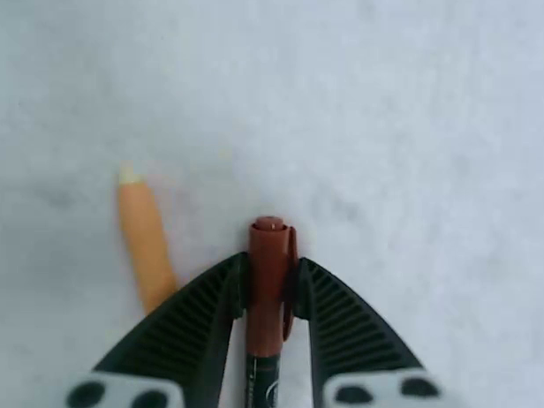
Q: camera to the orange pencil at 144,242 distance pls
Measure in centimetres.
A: About 13.6 cm
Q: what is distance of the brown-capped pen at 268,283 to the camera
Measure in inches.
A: About 5.0 in
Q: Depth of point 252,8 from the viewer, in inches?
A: About 4.9 in
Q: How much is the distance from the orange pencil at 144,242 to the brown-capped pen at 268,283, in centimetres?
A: About 4.4 cm
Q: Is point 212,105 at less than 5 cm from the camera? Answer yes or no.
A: No
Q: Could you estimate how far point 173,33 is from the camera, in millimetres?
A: About 125 mm
